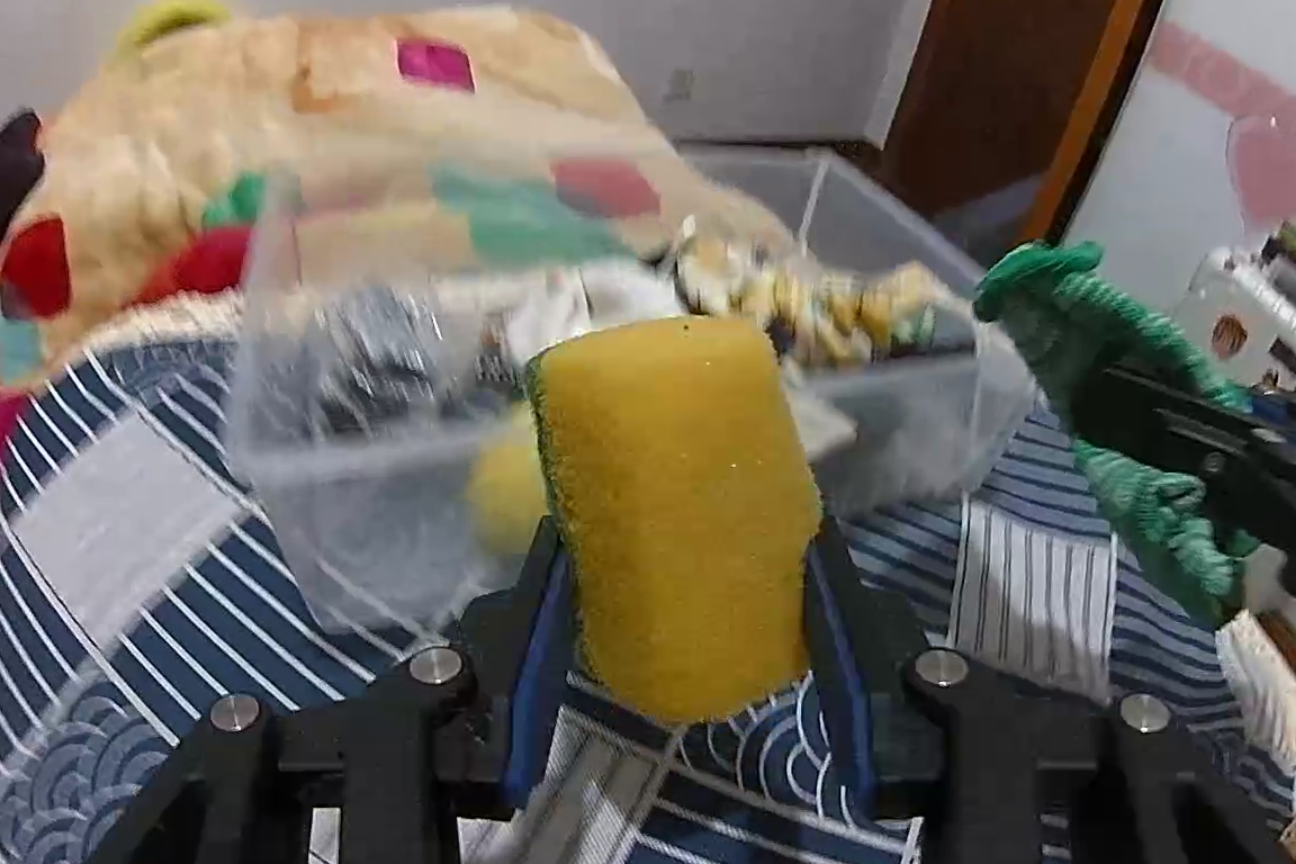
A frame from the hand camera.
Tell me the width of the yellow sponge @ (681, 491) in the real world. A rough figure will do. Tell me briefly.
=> 4 centimetres
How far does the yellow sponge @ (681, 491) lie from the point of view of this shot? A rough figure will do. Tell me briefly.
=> Around 10 centimetres.
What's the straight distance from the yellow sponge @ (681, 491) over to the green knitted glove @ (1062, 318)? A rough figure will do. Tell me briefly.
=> Straight line: 10 centimetres.
